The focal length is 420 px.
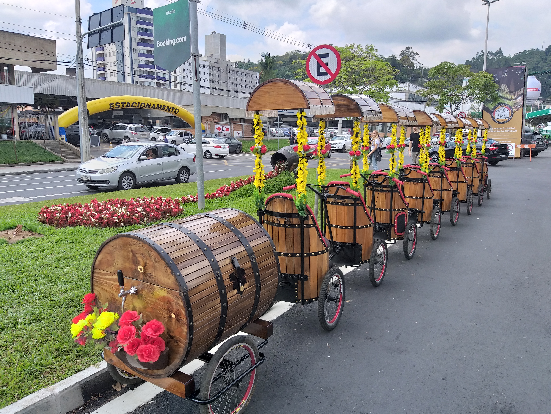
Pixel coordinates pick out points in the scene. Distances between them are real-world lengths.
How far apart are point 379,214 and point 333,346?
10.0ft

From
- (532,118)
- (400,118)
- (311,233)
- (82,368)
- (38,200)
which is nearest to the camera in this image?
(82,368)

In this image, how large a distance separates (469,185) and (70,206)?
9.41 m

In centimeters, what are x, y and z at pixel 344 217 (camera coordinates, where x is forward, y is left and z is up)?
(553, -92, -14)

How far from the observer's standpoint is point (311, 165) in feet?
80.3

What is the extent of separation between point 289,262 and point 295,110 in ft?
5.91

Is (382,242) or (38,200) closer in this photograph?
(382,242)

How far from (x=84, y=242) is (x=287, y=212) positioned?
3.82 m

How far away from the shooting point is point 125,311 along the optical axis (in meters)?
2.97

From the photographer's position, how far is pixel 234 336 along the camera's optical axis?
10.4ft

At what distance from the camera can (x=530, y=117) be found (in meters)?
59.5

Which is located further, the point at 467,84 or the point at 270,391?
the point at 467,84

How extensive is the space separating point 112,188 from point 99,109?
13.0 meters

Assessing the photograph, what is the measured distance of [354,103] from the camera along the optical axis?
5742mm

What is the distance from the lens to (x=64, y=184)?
15.6 meters

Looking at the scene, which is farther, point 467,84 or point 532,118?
point 532,118

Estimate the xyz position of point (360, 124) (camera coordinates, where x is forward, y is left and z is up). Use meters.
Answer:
(7.86, -1.60, 1.55)

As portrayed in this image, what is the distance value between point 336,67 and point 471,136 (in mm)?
8238

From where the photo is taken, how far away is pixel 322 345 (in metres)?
4.21

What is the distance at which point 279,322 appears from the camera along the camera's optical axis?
4.71 metres

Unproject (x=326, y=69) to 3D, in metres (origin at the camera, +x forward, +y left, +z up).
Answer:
(6.49, -0.79, 2.14)

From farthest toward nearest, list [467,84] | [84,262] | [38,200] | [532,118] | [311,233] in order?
[532,118], [467,84], [38,200], [84,262], [311,233]

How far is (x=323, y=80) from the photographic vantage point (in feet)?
21.3
